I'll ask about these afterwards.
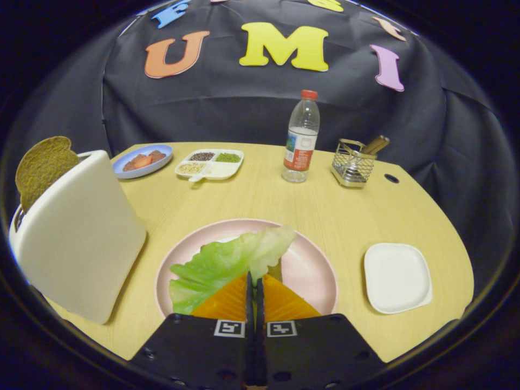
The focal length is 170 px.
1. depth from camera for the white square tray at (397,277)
180 mm
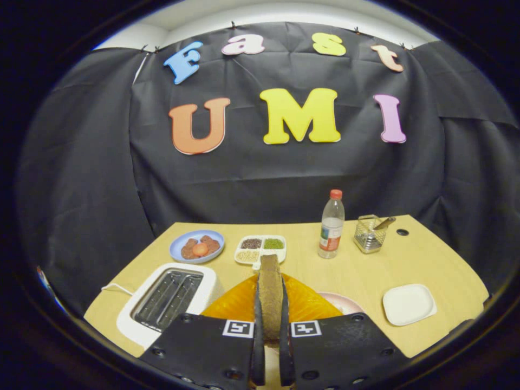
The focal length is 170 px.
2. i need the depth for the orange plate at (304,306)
80 mm
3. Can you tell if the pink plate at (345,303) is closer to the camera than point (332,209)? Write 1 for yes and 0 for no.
1
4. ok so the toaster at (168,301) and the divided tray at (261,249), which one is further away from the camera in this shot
the divided tray
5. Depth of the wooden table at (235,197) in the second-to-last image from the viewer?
337 mm
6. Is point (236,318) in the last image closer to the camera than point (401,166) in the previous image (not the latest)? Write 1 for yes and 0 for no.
1
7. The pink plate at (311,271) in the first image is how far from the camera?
197 mm
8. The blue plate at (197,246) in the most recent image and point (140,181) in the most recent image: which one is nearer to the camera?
the blue plate at (197,246) in the most recent image
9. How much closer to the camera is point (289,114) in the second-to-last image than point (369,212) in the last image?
177 mm
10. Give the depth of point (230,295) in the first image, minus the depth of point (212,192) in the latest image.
-704 mm
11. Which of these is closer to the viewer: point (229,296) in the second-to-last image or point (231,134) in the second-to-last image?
point (229,296) in the second-to-last image
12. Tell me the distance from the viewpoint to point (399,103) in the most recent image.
572 mm
